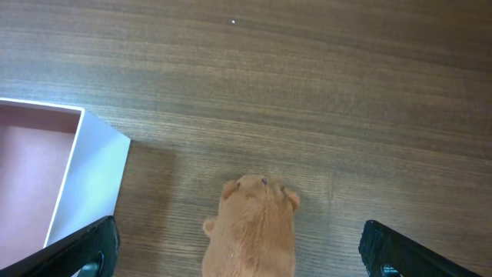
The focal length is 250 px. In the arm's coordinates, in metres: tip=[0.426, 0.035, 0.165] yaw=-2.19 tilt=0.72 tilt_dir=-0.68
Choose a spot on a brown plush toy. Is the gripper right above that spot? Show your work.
Brown plush toy: at (250, 231)
Going straight down, the gripper lands at: (236, 220)
Gap right in the image ≈ 0.010 m
Gap up in the image ≈ -0.007 m
Image right, in the arm's axes = (cos(yaw), sin(yaw)) = (cos(-2.19), sin(-2.19)) = (-0.580, -0.814)
Image up, in the arm's axes = (-sin(yaw), cos(yaw)) = (0.814, -0.580)
Move = gap right × image right + gap up × image up = 0.010 × (-0.580, -0.814) + (-0.007) × (0.814, -0.580) = (-0.011, -0.004) m
New position = tip + move = (0.426, 0.035) + (-0.011, -0.004) = (0.415, 0.031) m
Distance to move = √((-0.011)² + (-0.004)²) = 0.012 m
Lined up (within 0.02 m)? 0.012 < 0.02, so yes
